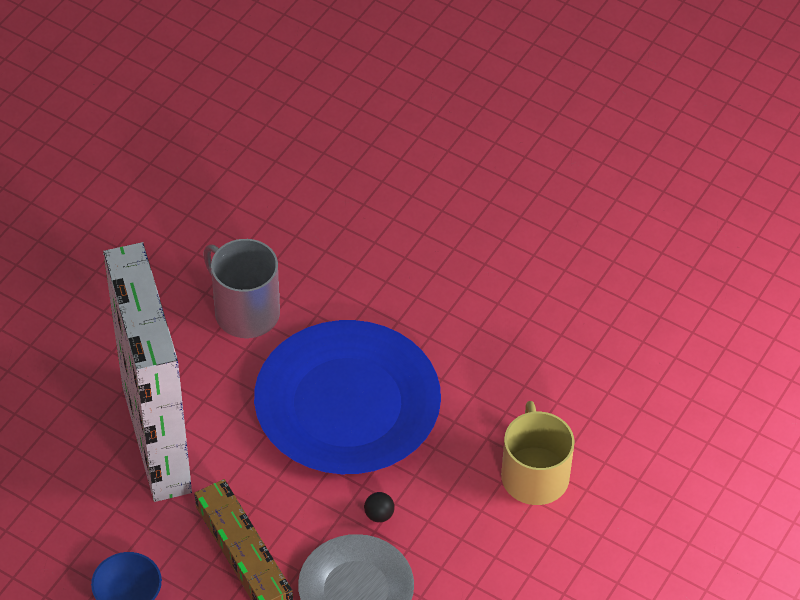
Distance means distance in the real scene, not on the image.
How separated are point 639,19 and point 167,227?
0.820 meters

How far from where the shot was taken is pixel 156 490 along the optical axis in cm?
301.7

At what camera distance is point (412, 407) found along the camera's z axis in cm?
312.4

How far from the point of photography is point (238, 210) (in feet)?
10.943

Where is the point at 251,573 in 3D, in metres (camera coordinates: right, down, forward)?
(-0.189, 0.347, 2.933)

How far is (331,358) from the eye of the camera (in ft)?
10.418

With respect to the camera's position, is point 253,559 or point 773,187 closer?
point 253,559

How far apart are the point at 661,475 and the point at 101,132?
3.241ft

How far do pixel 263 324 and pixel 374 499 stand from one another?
33.0 centimetres

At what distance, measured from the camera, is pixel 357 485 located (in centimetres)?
305.9

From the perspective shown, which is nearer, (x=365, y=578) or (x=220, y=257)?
(x=365, y=578)

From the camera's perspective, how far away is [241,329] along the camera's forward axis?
3.184 metres

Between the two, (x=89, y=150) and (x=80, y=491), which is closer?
(x=80, y=491)

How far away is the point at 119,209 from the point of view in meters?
3.333

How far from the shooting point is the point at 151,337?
282.4cm

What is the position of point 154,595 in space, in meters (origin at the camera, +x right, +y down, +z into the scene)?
(-0.312, 0.375, 2.931)

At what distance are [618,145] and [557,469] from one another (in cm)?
63.6
